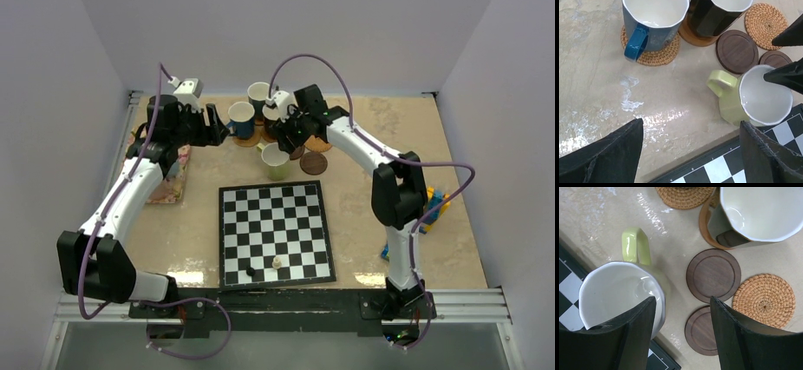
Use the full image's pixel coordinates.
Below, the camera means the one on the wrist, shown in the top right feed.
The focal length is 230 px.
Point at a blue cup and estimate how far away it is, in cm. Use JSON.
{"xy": [654, 3], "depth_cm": 29.9}
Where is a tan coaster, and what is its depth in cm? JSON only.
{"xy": [693, 36], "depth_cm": 41.3}
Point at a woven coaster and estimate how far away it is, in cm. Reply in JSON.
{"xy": [653, 55], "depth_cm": 38.2}
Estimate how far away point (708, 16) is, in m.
0.339
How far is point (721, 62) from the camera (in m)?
0.423
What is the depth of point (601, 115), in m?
0.340
